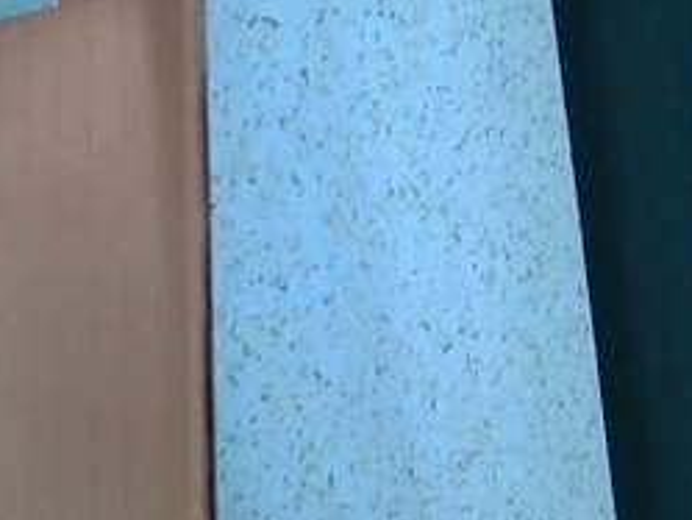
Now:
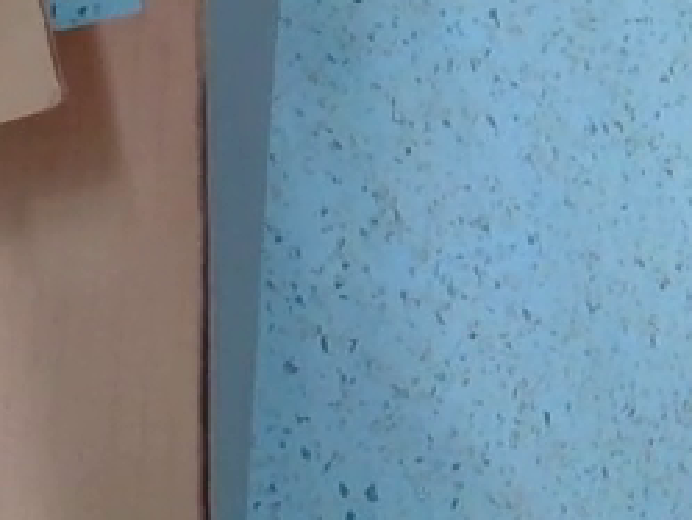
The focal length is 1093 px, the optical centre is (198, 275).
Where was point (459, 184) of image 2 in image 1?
[261, 243]
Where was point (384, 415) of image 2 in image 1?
hidden
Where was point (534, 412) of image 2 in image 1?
[319, 474]
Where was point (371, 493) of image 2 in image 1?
out of view
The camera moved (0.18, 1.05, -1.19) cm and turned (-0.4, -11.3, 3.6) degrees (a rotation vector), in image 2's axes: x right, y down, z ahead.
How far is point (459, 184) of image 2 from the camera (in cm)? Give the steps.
Match in image 1: (261, 243)
Lens distortion: small
With the camera's turn undone = (261, 243) rotated by (0.4, 11.3, -3.6) degrees = (480, 223)
Disparity in y = 223 - 184 = 39 px
Pixels from centre = 223 - 275 = -52 px
Depth = (focal length · move down - pixels from centre · move ahead) / disparity = (1093 · 1.05 - (-52) · (-1.19)) / 39 = (1147.65 - 61.88) / 39 = 1085.77 / 39 = 27.8 cm
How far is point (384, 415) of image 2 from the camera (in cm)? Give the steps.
Match in image 1: hidden, so can't triangulate
Estimated depth ≈ 26.1 cm
